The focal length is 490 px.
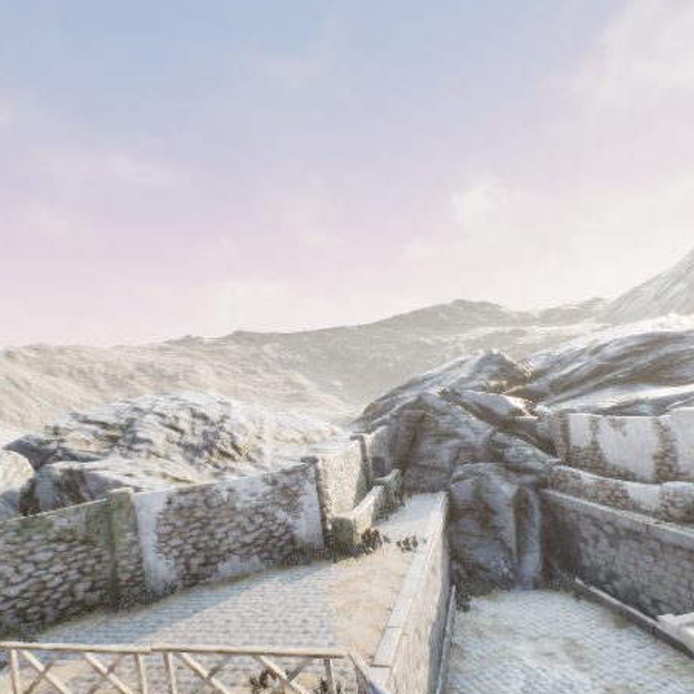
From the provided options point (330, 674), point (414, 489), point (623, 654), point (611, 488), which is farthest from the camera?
point (414, 489)

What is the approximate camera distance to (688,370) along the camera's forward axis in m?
26.6

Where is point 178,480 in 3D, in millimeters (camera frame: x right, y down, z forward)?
(-6323, 5096, 17872)

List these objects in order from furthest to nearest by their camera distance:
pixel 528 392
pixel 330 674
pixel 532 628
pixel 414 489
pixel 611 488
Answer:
pixel 528 392 > pixel 414 489 > pixel 611 488 > pixel 532 628 > pixel 330 674

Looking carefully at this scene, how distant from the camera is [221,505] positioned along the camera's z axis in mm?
14727

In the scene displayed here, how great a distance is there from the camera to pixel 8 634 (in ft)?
40.1

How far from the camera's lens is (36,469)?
19.7 m

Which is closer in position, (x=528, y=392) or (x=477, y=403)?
(x=477, y=403)

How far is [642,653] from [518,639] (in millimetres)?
3330

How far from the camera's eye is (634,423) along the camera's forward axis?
1659 cm

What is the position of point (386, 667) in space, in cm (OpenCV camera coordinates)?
(70, 578, 829)

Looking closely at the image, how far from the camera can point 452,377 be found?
3102cm

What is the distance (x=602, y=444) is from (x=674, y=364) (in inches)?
514

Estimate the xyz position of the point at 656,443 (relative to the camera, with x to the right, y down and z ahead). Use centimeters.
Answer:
(987, 320, 1572)

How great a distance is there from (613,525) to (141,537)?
50.0 feet

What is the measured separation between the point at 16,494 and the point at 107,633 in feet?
24.5

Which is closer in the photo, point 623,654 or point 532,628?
point 623,654

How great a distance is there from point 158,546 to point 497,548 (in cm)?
1307

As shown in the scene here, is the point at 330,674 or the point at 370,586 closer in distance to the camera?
the point at 330,674

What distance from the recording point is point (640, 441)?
645 inches

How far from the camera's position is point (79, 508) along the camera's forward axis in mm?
13453

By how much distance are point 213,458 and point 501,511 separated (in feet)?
41.0

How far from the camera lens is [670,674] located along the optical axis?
39.8 feet
